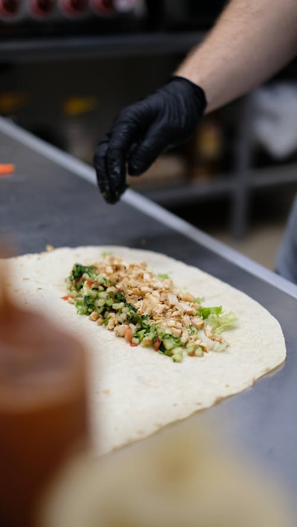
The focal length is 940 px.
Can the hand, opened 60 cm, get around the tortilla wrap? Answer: yes
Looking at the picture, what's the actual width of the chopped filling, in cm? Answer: The estimated width of the chopped filling is 8.2 cm.
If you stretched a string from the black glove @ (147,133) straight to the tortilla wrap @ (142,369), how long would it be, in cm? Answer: Taking depth into account, the black glove @ (147,133) and the tortilla wrap @ (142,369) are 38.8 cm apart.
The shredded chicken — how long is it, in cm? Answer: The longest measurement of the shredded chicken is around 16.0 cm.
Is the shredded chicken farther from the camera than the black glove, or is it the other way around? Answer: Between the shredded chicken and the black glove, the more distant from the lens is the black glove.
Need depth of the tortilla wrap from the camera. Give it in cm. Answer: The distance from the camera to the tortilla wrap is 91.9 cm.
